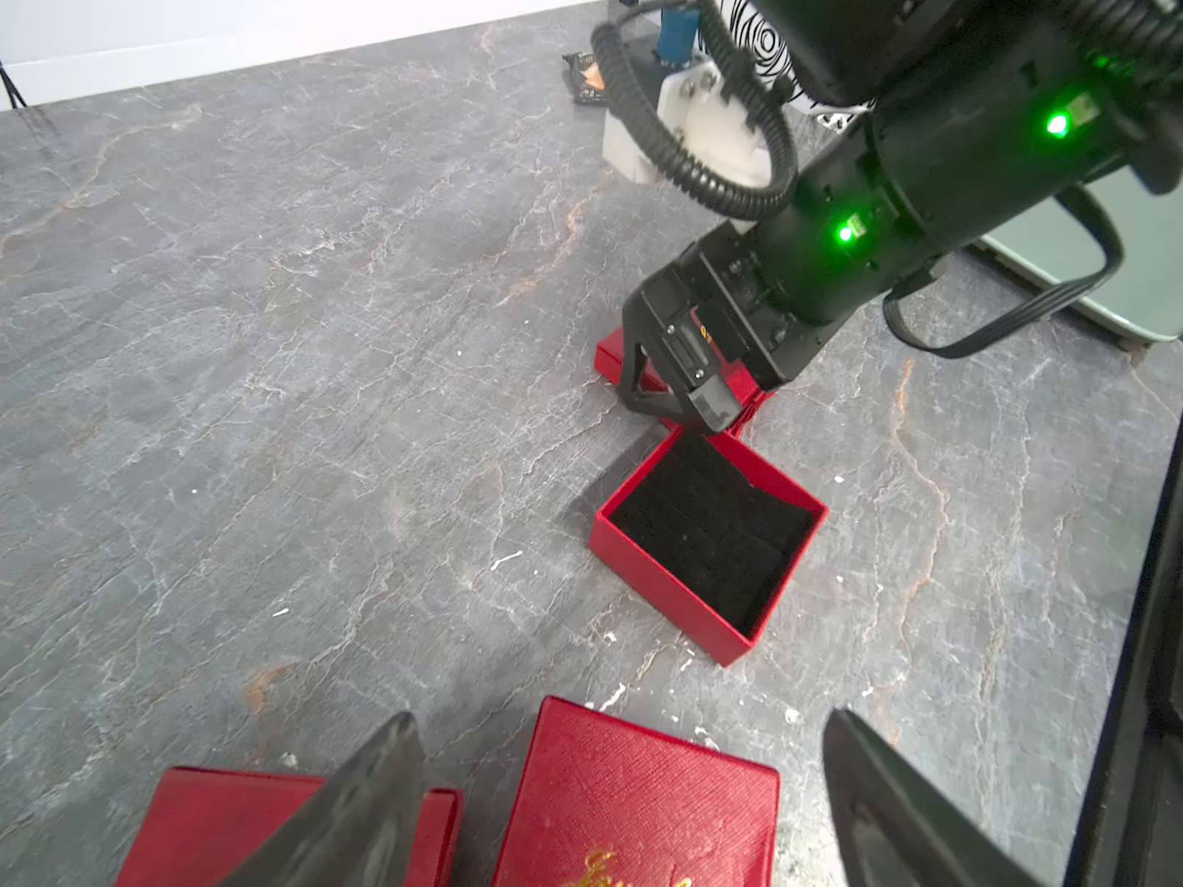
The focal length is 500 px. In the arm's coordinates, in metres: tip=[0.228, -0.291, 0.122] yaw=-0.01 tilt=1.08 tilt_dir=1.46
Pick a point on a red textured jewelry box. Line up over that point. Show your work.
Red textured jewelry box: at (214, 814)
Going straight down, the gripper lands at: (574, 764)
Error right in the picture ≈ -0.103 m
Error up in the picture ≈ -0.012 m
Picture right, in the arm's axes = (cos(yaw), sin(yaw)) = (cos(-0.01), sin(-0.01)) = (1.000, -0.010)
Picture up, in the arm's axes = (-sin(yaw), cos(yaw)) = (0.010, 1.000)
Move = error right · picture right + error up · picture up = -0.103 · (1.000, -0.010) + (-0.012) · (0.010, 1.000) = (-0.103, -0.011) m
Goal = tip + move = (0.228, -0.291) + (-0.103, -0.011) = (0.125, -0.302) m
Length of the move = √((-0.103)² + (-0.011)²) = 0.104 m
Lined up before the move (within 0.02 m)? 0.104 ≥ 0.02, so no
